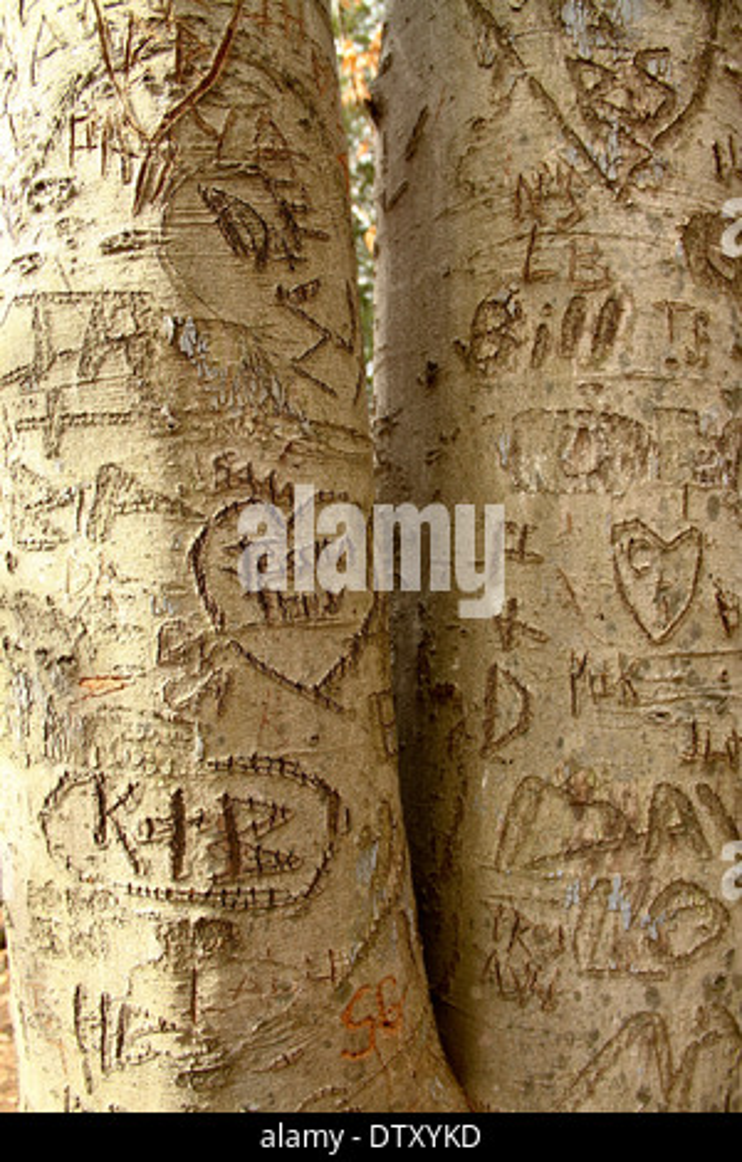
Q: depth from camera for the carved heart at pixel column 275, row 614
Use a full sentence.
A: The carved heart at pixel column 275, row 614 lies at roughly 111 centimetres from the camera.
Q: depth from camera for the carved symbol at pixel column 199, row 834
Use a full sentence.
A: The carved symbol at pixel column 199, row 834 lies at roughly 109 centimetres from the camera.
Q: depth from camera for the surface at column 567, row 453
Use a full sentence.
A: The surface at column 567, row 453 lies at roughly 121 centimetres from the camera.
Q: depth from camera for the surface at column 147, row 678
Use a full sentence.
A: The surface at column 147, row 678 lies at roughly 109 centimetres from the camera.
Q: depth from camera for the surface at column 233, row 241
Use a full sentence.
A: The surface at column 233, row 241 lies at roughly 111 centimetres from the camera.
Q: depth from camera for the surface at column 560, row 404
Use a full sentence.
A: The surface at column 560, row 404 lies at roughly 121 centimetres from the camera.
